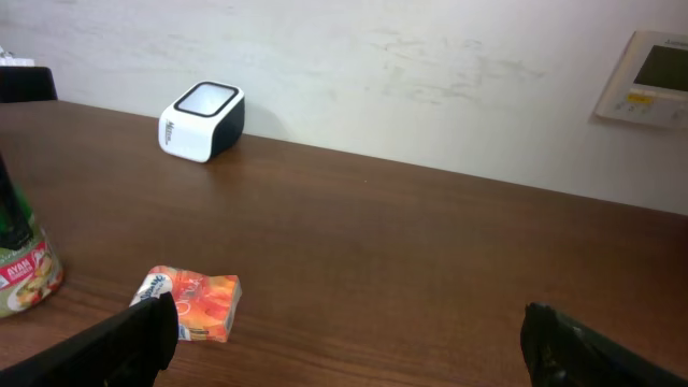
left or right to line up w/ the packet at pixel x=206, y=295?
A) left B) right
A) left
If the end effector travels 0.2 meters straight along where it's pointed, does it stop short of the packet at pixel x=206, y=295?
A) No B) Yes
A) No
